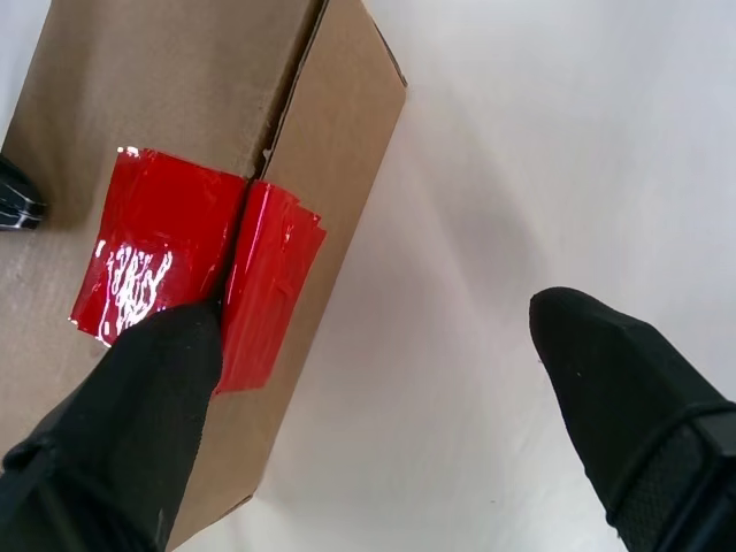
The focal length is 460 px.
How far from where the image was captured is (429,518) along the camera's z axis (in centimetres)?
13.7

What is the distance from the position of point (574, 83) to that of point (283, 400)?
0.134 m

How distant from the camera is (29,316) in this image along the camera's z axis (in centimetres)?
12.7

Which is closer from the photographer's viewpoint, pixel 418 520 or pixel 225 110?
pixel 225 110

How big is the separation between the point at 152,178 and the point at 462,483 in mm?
118

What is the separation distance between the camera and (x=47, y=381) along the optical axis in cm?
12.3

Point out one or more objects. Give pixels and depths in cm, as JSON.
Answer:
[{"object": "red tape", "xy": [173, 258], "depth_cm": 9.6}]

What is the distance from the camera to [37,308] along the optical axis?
0.126 metres

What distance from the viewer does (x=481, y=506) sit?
131 mm

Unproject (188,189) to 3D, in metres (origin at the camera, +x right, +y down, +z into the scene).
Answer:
(-0.035, -0.017, 0.096)

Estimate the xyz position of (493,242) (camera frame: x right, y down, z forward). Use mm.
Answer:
(41, -8, 135)

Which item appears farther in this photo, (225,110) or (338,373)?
(338,373)

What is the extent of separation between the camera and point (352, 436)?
14.9 centimetres

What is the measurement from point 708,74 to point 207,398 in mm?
145

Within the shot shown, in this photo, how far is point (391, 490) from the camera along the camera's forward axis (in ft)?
0.468

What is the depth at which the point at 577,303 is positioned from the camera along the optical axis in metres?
0.087

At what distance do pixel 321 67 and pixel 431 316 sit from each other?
7.7 cm
